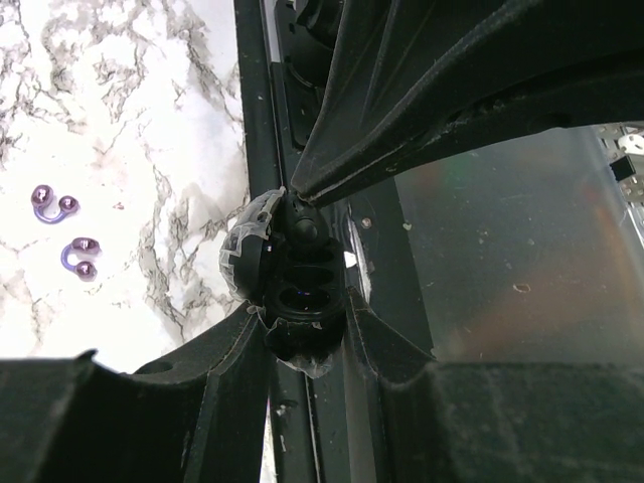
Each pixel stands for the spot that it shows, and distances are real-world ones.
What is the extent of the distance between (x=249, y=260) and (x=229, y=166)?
281 millimetres

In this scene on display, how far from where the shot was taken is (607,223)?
532 mm

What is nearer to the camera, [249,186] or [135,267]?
[135,267]

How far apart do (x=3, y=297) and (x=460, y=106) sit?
12.40 inches

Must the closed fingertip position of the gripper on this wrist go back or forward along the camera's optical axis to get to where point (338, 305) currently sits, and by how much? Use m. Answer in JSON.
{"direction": "back", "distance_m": 0.036}

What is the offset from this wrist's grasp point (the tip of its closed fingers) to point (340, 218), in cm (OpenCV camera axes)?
(2.2, -4.5, 23.7)

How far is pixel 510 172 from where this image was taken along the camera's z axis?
1.634 feet

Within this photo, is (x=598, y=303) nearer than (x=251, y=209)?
No

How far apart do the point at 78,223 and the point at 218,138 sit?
0.141m

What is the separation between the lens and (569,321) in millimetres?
444

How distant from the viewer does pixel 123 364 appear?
0.279 metres

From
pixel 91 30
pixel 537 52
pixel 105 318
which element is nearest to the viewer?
pixel 537 52

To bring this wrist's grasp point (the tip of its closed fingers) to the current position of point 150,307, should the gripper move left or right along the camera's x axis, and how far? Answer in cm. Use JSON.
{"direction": "left", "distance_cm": 12.6}

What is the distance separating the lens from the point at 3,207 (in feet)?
0.942

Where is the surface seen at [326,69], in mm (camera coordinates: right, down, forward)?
(2, -177, 394)

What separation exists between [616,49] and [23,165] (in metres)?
0.369

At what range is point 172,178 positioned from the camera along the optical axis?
34.0 centimetres

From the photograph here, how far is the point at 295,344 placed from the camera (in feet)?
0.297

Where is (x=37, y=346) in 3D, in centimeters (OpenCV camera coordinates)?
(-19.5, 6.8, 26.5)

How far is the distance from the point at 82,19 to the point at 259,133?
19.1 cm

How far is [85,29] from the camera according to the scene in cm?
36.1

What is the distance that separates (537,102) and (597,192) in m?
0.571

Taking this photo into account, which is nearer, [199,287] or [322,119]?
[322,119]

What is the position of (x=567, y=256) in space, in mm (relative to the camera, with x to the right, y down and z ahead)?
(298, 12, 481)

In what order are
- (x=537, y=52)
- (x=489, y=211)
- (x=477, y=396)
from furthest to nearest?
(x=489, y=211) → (x=537, y=52) → (x=477, y=396)

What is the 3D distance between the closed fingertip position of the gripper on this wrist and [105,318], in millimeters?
208

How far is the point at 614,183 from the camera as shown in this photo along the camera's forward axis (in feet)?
1.874
